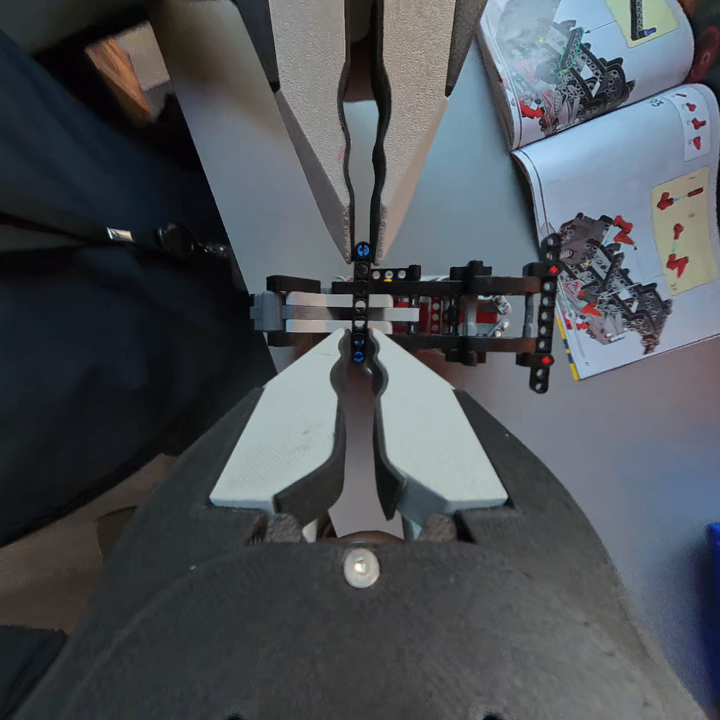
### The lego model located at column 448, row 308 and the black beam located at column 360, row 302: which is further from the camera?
the lego model

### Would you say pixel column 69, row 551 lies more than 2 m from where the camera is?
nope

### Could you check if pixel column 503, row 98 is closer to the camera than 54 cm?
yep

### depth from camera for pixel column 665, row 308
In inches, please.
10 in

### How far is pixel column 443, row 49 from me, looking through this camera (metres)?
0.10 m

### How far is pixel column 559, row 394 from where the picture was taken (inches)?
10 in

